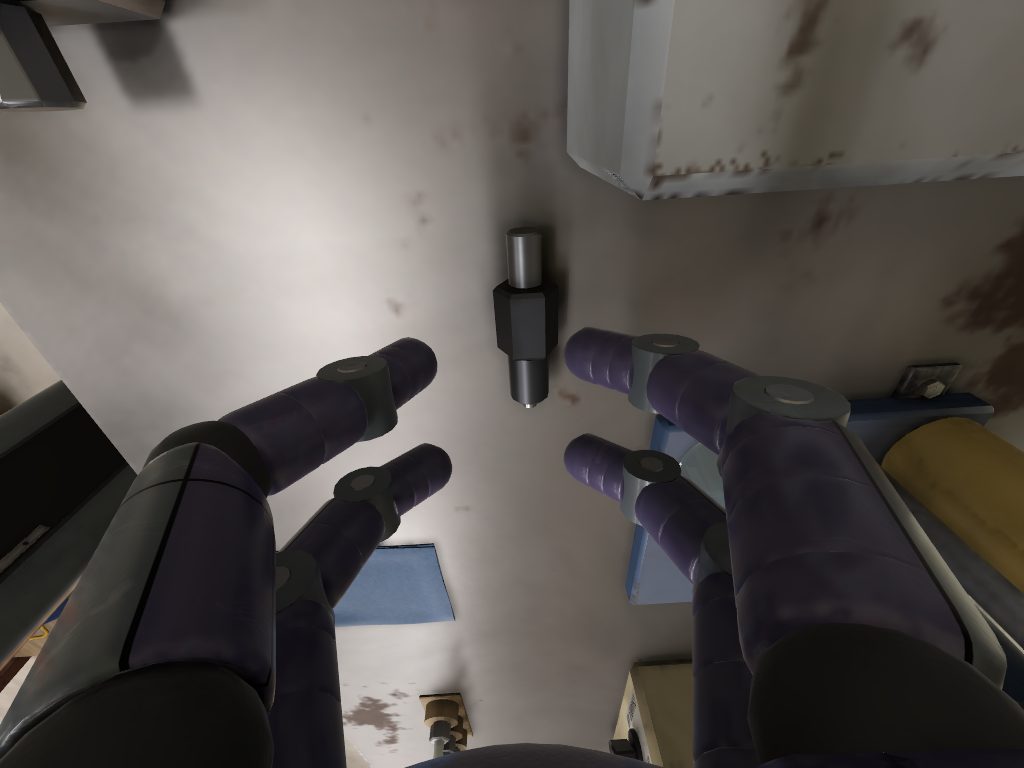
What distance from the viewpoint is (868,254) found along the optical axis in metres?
0.20

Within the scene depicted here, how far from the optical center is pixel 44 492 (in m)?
0.58

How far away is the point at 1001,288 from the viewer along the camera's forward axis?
218 mm

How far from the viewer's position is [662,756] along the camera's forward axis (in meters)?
0.38

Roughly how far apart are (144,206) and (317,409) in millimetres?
171

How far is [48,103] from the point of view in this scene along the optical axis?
12.7 centimetres

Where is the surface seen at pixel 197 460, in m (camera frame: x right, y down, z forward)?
(-0.056, 0.014, 0.071)

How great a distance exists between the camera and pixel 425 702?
0.48 m

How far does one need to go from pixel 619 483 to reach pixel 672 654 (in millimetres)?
427

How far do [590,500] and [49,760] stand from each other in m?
0.29

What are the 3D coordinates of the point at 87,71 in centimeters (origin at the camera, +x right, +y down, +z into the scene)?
(-16.5, -12.1, 15.6)

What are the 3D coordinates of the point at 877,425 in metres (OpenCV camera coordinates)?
(0.221, 0.025, 0.242)

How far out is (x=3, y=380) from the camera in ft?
4.02

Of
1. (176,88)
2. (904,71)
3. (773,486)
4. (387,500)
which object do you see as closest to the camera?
(773,486)

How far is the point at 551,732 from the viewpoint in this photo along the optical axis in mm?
565

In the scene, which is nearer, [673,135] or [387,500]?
[673,135]

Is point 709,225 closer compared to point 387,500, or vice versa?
point 387,500

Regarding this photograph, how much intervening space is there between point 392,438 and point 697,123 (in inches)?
9.06

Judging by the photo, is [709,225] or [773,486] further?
[709,225]

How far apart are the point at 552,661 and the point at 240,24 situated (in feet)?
1.81

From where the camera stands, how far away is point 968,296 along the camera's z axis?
22.0 centimetres

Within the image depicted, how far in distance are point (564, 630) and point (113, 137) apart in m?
0.48

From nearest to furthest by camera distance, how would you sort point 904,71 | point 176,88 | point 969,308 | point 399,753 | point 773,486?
1. point 773,486
2. point 904,71
3. point 176,88
4. point 969,308
5. point 399,753
